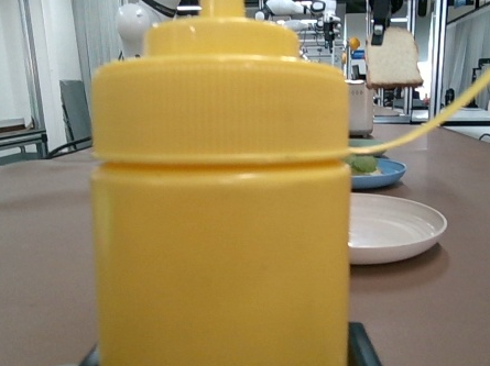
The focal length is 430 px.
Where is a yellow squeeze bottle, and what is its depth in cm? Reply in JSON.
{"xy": [221, 180], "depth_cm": 8.3}
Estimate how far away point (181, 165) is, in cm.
8.5
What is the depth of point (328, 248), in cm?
9.5
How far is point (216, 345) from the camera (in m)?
0.09
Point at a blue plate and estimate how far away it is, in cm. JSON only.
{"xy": [363, 180], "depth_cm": 67.1}
